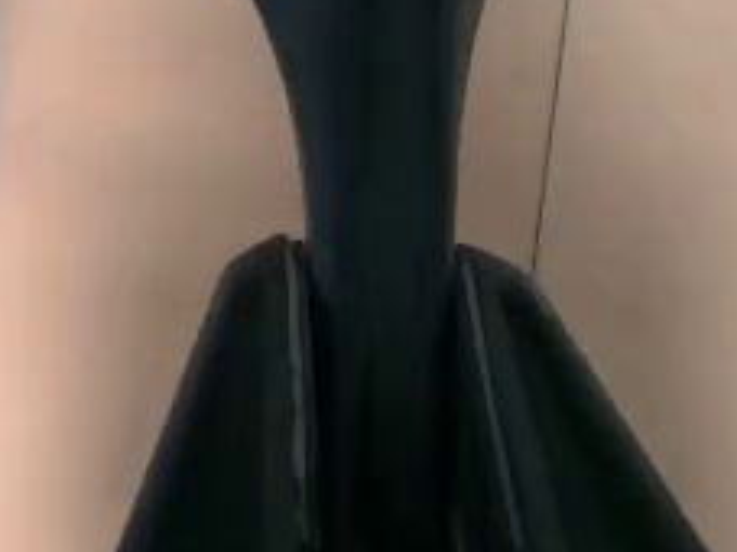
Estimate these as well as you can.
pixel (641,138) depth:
23 cm
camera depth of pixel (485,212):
22 cm
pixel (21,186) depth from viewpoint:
22 cm
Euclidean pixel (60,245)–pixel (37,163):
2 cm
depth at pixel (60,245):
22 cm
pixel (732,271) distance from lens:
21 cm
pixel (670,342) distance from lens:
21 cm
